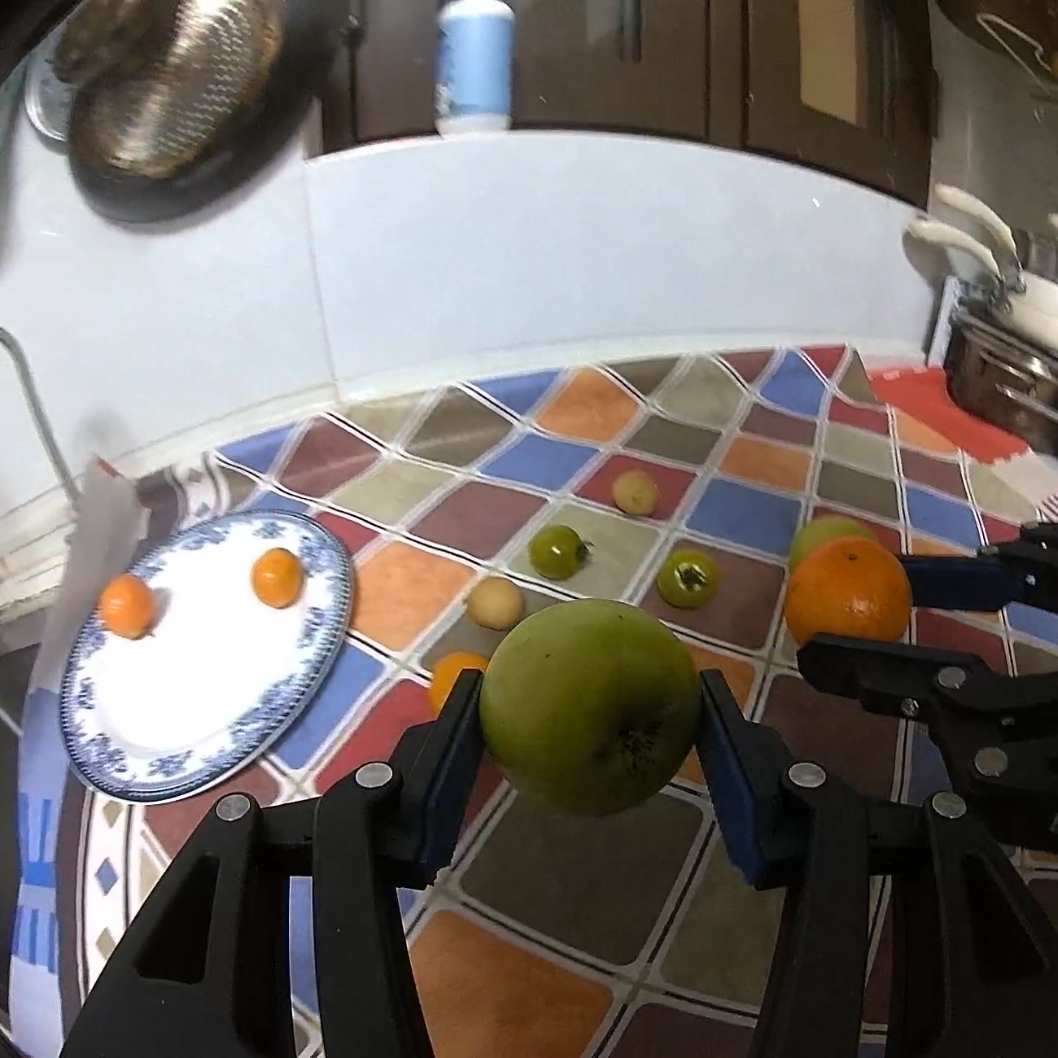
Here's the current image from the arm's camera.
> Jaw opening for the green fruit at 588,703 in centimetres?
4.8 cm
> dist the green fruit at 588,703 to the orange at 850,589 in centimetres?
8.6 cm
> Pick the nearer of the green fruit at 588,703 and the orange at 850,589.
The green fruit
